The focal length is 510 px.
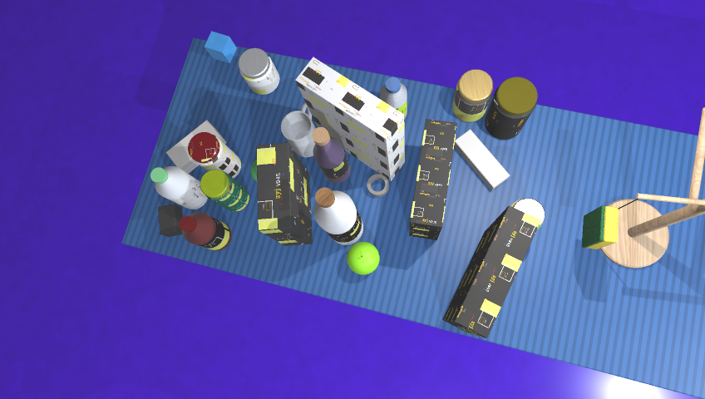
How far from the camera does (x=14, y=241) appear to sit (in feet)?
6.620

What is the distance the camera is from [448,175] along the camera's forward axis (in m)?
0.944

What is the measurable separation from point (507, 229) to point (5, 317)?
1.987 m

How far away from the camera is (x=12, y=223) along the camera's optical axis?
203.6 cm

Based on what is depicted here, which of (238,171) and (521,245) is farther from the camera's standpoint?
(238,171)

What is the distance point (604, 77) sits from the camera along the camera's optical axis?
1915 mm

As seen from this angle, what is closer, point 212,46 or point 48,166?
point 212,46

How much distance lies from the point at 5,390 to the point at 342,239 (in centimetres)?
165.4

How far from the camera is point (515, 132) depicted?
1077mm

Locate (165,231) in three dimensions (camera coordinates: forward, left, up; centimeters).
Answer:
(110.7, 40.7, -6.9)

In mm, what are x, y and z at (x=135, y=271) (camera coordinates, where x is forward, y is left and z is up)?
(1939, 822, -273)

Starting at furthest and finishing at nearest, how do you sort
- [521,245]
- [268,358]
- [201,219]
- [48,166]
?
[48,166]
[268,358]
[201,219]
[521,245]

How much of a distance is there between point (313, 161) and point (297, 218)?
223 mm

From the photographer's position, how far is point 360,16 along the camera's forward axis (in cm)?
207.9

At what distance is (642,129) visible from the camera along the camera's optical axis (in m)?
1.091

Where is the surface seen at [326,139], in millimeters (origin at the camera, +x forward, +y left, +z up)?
(915, 47, 108)

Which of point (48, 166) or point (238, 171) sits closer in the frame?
point (238, 171)

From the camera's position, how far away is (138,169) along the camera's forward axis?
2031mm

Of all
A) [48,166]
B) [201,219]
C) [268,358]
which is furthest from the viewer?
[48,166]

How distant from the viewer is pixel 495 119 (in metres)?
1.040

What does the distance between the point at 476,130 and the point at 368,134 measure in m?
0.341

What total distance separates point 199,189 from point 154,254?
96.6 centimetres

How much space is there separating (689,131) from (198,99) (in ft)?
5.576
